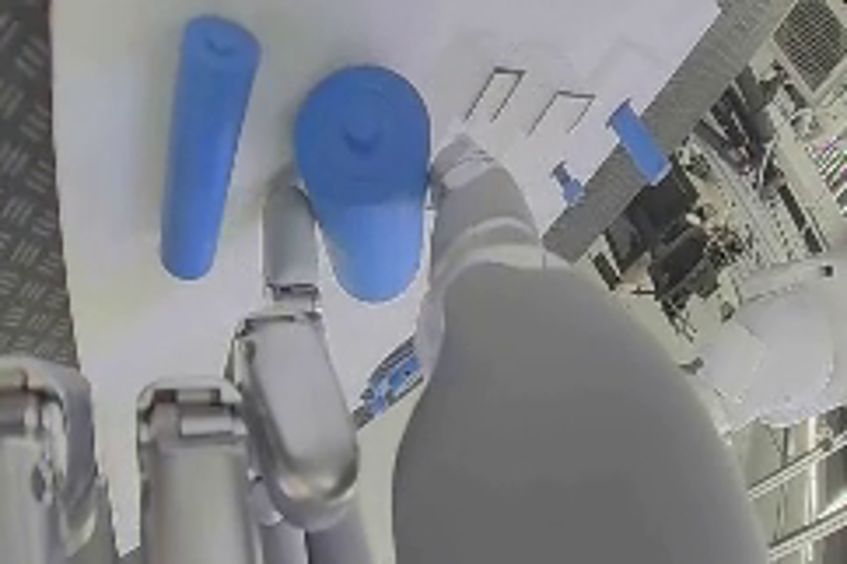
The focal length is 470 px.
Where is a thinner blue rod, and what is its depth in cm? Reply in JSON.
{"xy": [208, 148], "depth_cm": 8.3}
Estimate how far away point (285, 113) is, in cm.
11.1
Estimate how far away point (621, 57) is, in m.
0.218
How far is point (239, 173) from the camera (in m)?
0.116
